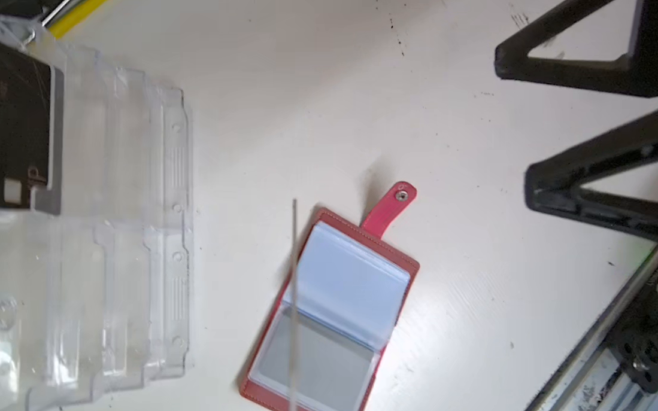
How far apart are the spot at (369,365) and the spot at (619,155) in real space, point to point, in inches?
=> Approx. 9.5 inches
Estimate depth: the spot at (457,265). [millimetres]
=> Approx. 380 millimetres
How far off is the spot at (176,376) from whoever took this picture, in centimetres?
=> Approx. 29.1 centimetres
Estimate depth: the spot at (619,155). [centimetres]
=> Approx. 14.3 centimetres
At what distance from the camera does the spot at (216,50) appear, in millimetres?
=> Approx. 342 millimetres
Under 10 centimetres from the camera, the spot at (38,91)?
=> No
